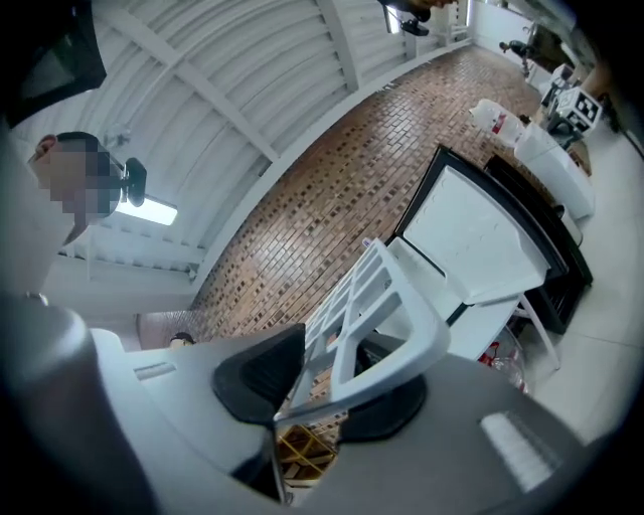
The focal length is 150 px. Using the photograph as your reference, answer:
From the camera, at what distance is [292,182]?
4.476ft

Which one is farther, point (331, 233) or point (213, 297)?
point (213, 297)

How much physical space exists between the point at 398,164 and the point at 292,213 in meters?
0.99

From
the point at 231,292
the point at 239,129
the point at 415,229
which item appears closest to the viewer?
the point at 415,229

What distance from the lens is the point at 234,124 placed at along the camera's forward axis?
97.7cm

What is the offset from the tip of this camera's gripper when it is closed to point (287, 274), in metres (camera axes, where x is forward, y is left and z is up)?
(1.107, 0.276, -0.121)

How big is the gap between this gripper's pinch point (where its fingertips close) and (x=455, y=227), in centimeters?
48.8

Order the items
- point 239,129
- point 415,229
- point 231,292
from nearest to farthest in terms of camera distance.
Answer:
point 415,229, point 239,129, point 231,292

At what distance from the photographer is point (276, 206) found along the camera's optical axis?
1.38 m

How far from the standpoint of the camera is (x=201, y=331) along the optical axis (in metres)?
1.51

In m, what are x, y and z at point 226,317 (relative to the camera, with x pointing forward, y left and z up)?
(1.374, 0.998, -0.679)

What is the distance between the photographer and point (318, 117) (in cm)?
160.4

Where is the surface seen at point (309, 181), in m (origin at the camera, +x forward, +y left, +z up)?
(1.300, 0.114, 0.646)

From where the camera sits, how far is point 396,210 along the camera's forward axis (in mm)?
1010

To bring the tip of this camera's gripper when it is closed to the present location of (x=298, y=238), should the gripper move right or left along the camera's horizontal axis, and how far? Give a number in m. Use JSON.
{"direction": "left", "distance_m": 0.187}

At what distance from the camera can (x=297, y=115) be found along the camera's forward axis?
142.6 cm

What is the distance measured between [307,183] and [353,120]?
2.912 feet

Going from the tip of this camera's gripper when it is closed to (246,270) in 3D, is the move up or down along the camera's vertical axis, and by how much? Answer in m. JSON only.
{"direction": "down", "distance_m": 0.114}

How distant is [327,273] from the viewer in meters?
1.10

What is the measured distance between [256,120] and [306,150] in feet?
2.08

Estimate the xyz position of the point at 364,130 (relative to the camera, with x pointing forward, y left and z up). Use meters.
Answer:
(1.208, -0.414, 1.187)

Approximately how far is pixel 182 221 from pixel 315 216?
1522mm

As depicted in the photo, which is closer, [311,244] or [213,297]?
[311,244]

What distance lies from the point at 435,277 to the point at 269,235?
128.1 centimetres

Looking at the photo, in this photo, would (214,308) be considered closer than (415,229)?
No

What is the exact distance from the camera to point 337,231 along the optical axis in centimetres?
113.2

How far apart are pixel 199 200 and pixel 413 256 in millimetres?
1993
